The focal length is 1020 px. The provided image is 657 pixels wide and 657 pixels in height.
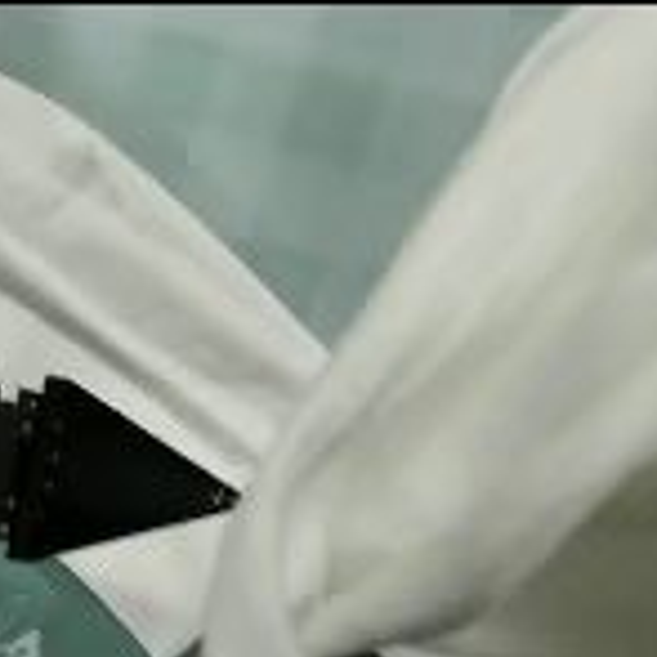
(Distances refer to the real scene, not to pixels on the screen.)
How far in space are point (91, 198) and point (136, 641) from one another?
0.20m

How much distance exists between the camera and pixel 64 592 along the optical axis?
454 mm

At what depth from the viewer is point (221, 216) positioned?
46.6cm

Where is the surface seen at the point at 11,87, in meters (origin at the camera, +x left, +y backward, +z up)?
(0.148, -0.486, 0.113)

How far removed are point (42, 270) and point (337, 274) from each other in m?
0.14

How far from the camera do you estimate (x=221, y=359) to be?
444 mm

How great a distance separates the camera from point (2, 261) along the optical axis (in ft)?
1.52

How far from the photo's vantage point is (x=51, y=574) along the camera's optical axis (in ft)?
1.50

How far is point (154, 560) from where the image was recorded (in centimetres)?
44.5

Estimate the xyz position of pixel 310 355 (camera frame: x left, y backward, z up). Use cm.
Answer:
(0.8, -43.8, -1.1)

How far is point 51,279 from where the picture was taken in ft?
1.52

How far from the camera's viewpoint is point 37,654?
45.2 cm

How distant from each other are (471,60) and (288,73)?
0.263ft

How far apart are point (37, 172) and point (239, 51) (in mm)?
107

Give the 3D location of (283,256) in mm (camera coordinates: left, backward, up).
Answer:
(20, -455, 31)

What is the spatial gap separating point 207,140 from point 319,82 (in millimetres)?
56

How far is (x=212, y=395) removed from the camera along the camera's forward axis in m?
0.44

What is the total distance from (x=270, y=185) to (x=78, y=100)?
0.351ft
